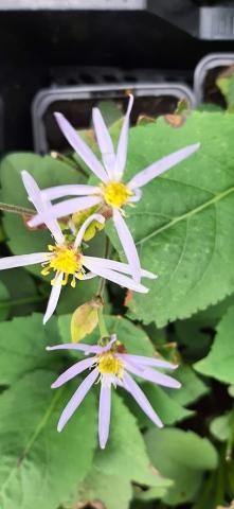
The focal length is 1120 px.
open gripper how much for the aster flower at [108, 178]? I need it in centimetres. -> roughly 3 centimetres
